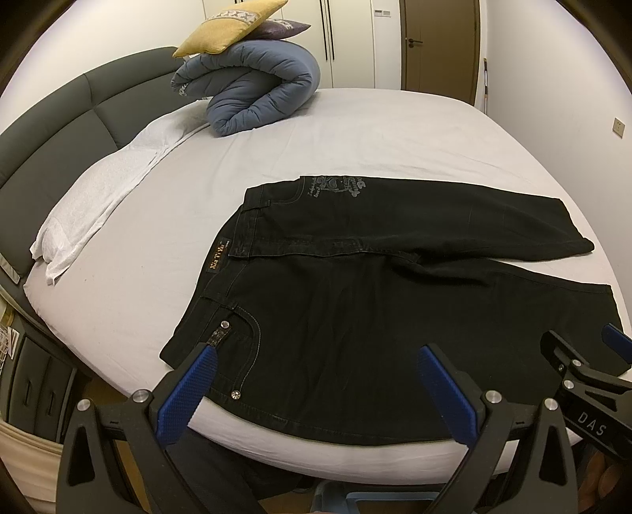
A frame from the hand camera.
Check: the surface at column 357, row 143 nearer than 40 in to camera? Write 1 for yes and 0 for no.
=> 1
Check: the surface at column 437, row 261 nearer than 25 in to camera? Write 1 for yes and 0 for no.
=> 1
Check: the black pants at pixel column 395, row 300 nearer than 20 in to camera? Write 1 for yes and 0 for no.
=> 1
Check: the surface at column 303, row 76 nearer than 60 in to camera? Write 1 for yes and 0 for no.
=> 1
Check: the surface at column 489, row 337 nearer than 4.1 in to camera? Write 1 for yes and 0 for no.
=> 0
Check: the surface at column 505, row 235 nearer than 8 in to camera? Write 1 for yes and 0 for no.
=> 0
